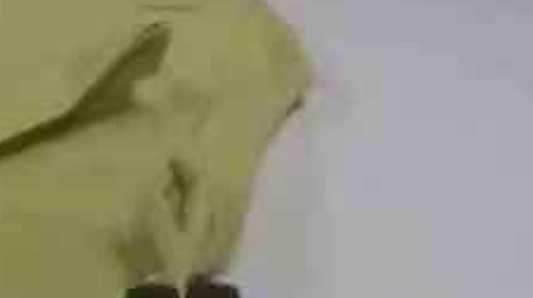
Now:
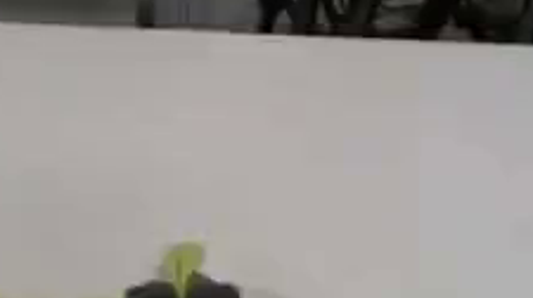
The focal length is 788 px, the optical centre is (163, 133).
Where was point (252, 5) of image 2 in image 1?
out of view
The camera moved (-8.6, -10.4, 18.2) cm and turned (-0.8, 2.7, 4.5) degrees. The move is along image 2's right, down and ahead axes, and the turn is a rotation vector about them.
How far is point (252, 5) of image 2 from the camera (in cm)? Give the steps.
Match in image 1: out of view, so can't triangulate
Estimated depth ≈ 132.8 cm
